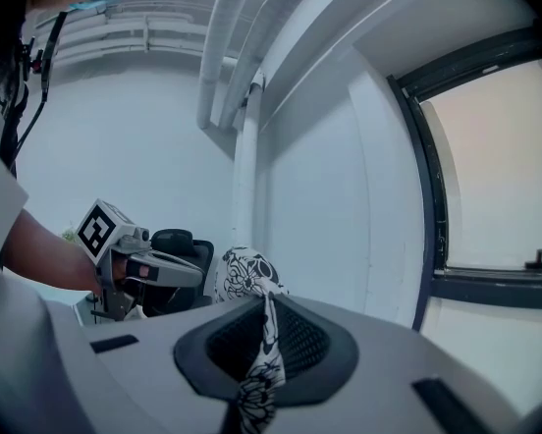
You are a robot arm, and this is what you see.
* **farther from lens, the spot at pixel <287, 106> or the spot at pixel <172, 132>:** the spot at pixel <172, 132>
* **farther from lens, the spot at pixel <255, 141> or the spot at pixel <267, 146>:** the spot at pixel <267, 146>
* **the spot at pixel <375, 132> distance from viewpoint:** 34 cm
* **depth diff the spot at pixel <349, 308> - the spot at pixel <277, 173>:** -52 cm
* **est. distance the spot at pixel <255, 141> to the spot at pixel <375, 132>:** 63 cm
